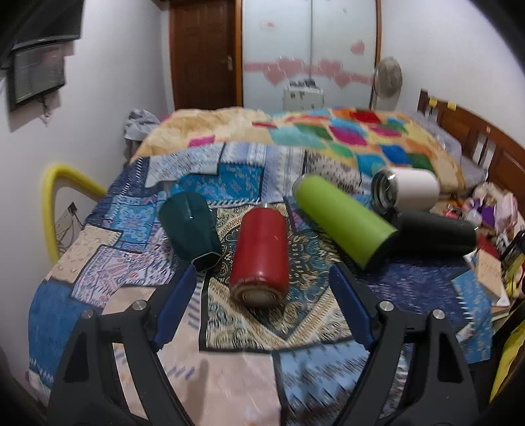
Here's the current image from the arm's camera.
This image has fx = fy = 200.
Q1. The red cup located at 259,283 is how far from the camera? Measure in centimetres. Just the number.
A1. 17.0

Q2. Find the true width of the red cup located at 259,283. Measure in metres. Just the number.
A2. 0.056

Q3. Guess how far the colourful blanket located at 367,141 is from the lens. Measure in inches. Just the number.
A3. 29.1

